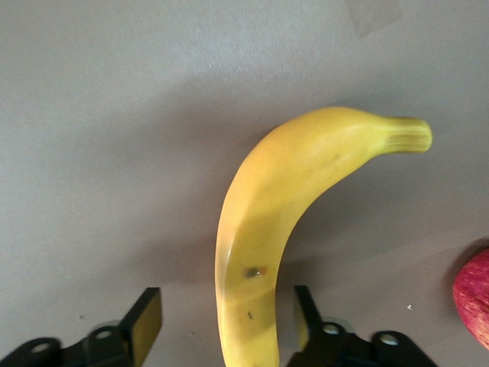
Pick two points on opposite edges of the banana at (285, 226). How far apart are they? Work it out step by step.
True span ≈ 13.1 cm
Opposite edges: (218, 324), (365, 112)
Span in pixels = √((365 − 218)² + (324 − 112)²) = 258 px
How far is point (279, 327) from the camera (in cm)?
19.8
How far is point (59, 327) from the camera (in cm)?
19.1
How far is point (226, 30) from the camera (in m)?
0.142
